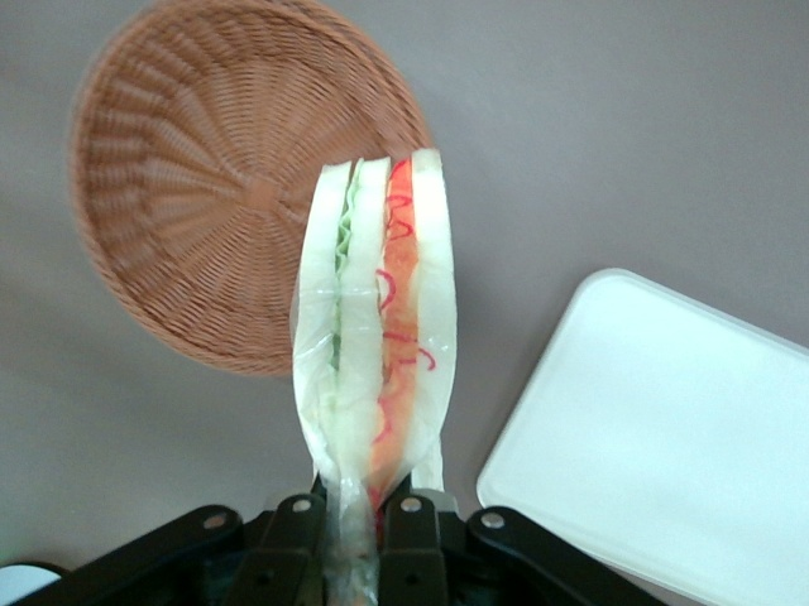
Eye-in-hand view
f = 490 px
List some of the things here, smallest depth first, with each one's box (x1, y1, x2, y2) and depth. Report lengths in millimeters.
- brown wicker basket: [72, 0, 430, 375], 410 mm
- white plastic tray: [478, 269, 809, 606], 459 mm

